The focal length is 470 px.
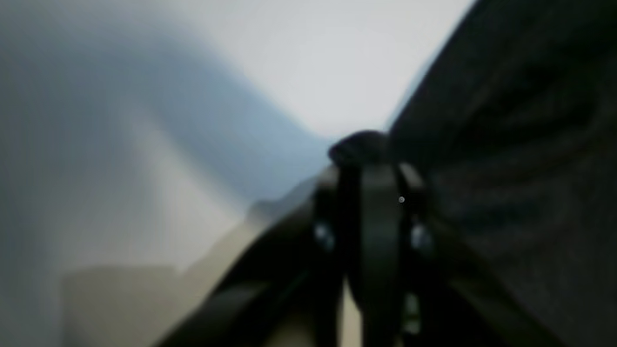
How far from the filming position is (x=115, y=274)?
218 mm

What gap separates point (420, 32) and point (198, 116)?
4.00 inches

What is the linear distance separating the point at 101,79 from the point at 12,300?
0.11 m

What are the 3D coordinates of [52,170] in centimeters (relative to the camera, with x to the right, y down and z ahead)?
(-11.4, 0.0, 22.8)

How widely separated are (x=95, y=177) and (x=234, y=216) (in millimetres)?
67

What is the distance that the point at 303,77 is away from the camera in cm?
20.9

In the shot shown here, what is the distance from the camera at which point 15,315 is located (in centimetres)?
22.3

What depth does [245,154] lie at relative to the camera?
211mm

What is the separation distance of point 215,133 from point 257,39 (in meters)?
0.04

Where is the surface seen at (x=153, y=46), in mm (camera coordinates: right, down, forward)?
(-67, -55, 225)

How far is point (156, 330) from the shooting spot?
8.31 inches

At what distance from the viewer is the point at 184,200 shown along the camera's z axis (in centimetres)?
21.5

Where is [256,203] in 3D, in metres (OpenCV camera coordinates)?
(-0.022, 0.013, 0.207)

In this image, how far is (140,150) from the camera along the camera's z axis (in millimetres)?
222

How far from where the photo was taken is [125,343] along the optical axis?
21.3 cm

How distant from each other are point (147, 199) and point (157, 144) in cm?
2.5

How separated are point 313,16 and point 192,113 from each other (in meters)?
0.07

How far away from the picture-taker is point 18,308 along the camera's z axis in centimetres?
22.3
